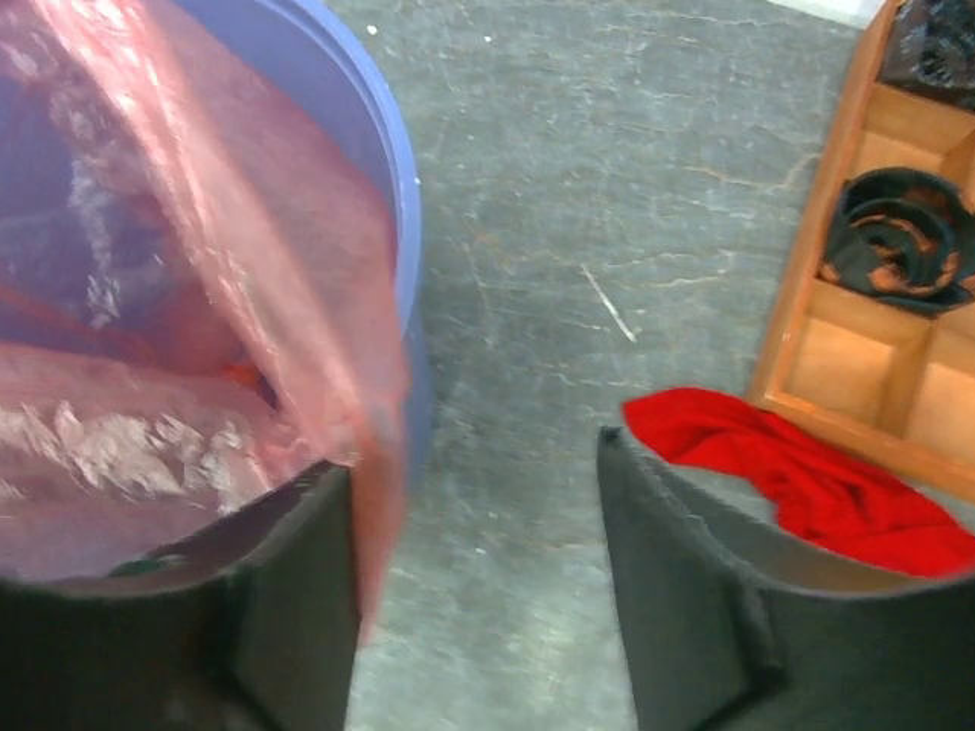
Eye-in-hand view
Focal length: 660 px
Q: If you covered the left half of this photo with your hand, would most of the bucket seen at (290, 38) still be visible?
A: no
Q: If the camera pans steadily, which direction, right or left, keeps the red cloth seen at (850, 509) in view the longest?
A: right
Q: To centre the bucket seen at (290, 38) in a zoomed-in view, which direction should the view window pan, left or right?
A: left
